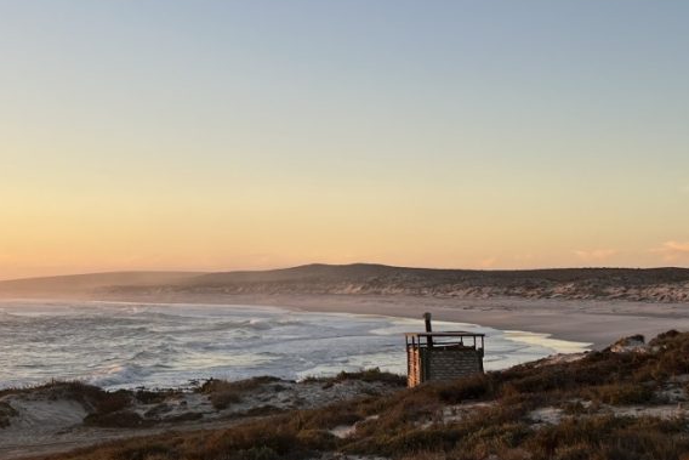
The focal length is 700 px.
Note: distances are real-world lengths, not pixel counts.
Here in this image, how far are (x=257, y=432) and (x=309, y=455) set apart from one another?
2074 mm

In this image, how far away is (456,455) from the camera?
11857 millimetres

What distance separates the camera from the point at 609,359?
846 inches

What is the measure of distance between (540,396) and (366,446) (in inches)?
204

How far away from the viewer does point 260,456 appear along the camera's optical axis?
13.5 metres

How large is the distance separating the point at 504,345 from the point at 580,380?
2992 centimetres

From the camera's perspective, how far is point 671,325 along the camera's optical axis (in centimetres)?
5405

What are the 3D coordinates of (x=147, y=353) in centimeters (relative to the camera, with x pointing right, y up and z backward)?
(-1453, -918, -5024)

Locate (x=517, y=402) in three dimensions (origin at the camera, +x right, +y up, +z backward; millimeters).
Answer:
(3763, -3857, -16258)

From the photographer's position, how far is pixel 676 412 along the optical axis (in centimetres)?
1449

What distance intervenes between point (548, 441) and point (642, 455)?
5.53 feet

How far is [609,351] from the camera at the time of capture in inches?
978

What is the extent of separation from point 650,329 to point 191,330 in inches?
1633

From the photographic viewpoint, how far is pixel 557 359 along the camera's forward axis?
27232mm

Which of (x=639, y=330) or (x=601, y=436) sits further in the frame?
(x=639, y=330)

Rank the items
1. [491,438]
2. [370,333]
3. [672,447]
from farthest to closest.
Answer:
[370,333], [491,438], [672,447]

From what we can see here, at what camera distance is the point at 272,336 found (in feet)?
206

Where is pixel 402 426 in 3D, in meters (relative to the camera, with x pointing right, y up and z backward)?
(1.18, -4.22, -15.27)

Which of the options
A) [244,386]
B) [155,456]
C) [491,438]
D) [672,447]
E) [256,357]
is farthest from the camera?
[256,357]

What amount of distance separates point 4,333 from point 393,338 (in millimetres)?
39605

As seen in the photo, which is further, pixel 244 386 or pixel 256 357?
pixel 256 357

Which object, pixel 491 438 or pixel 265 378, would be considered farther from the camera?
pixel 265 378

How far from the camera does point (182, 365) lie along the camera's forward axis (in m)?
44.6
